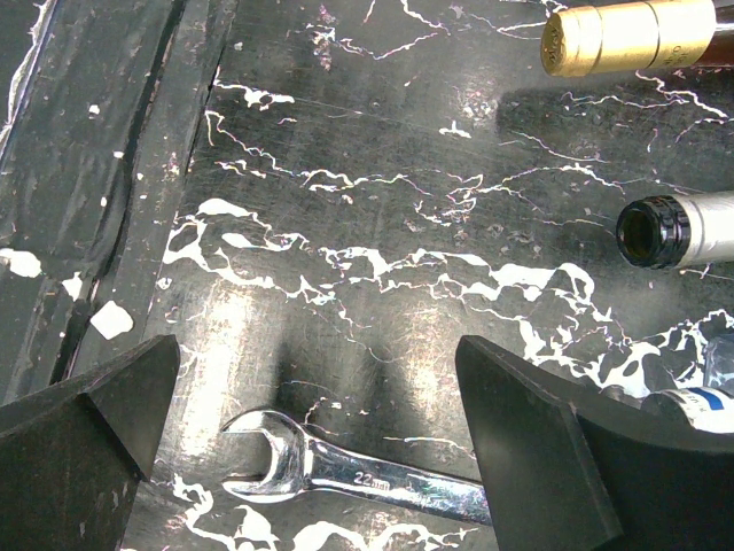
1. From the camera, how far is the spot at pixel (312, 132)? I need it in centimeters.
Roughly 26 cm.
2. What's the z-distance of the spot at pixel (310, 161) from the camera? I need it in centimeters.
Roughly 26 cm.
3. Depth reading at the spot at pixel (200, 315)? I need it in centimeters.
Roughly 24 cm.
